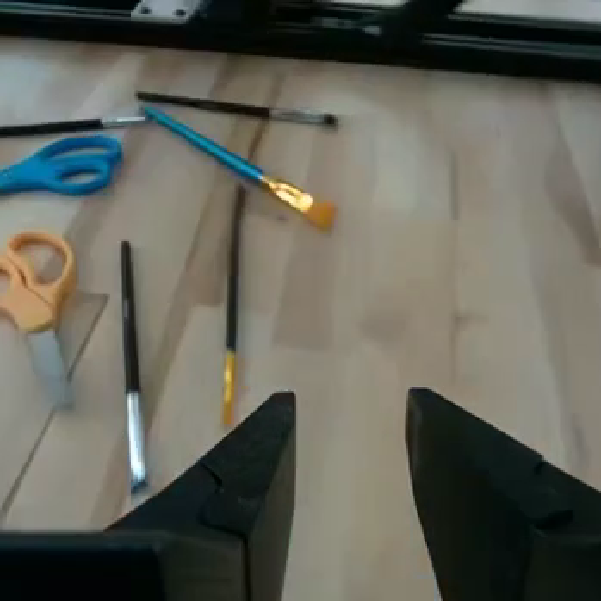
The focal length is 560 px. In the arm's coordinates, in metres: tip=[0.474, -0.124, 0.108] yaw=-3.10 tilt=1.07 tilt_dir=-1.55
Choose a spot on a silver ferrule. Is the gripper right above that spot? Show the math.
Silver ferrule: pixel (136, 453)
Where the gripper would land: (321, 587)
Offset right in the image ≈ -0.074 m
Offset up in the image ≈ 0.049 m
Image right, in the arm's axes = (cos(yaw), sin(yaw)) = (cos(-3.10), sin(-3.10)) = (-0.999, -0.042)
Image up, in the arm's axes = (-sin(yaw), cos(yaw)) = (0.042, -0.999)
Move = offset right × image right + offset up × image up = -0.074 × (-0.999, -0.042) + 0.049 × (0.042, -0.999) = (0.076, -0.046) m
Goal = tip + move = (0.474, -0.124) + (0.076, -0.046) = (0.550, -0.170) m
Distance to move = √(0.076² + (-0.046)²) = 0.089 m
Lined up (within 0.02 m)? 0.089 ≥ 0.02, so no
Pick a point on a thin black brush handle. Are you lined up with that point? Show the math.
Thin black brush handle: pixel (126, 247)
Where the gripper would land: (321, 587)
Offset right in the image ≈ -0.103 m
Offset up in the image ≈ 0.173 m
Image right, in the arm's axes = (cos(yaw), sin(yaw)) = (cos(-3.10), sin(-3.10)) = (-0.999, -0.042)
Image up, in the arm's axes = (-sin(yaw), cos(yaw)) = (0.042, -0.999)
Move = offset right × image right + offset up × image up = -0.103 × (-0.999, -0.042) + 0.173 × (0.042, -0.999) = (0.110, -0.169) m
Goal = tip + move = (0.474, -0.124) + (0.110, -0.169) = (0.584, -0.293) m
Distance to move = √(0.110² + (-0.169)²) = 0.202 m
Lined up (within 0.02 m)? 0.202 ≥ 0.02, so no
